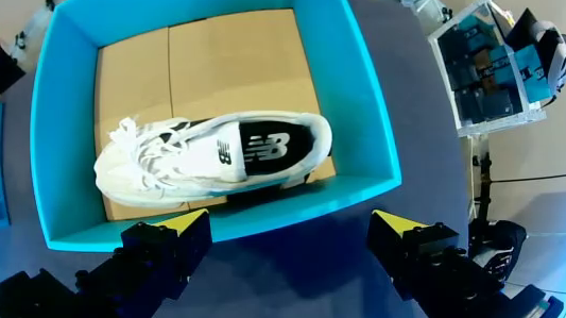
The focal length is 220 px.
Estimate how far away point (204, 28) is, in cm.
30.6
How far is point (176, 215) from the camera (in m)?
0.249
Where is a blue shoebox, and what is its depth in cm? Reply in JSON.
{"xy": [357, 116], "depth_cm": 23.3}
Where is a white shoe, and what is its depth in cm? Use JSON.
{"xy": [202, 159], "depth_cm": 19.0}
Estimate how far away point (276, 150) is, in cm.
22.3
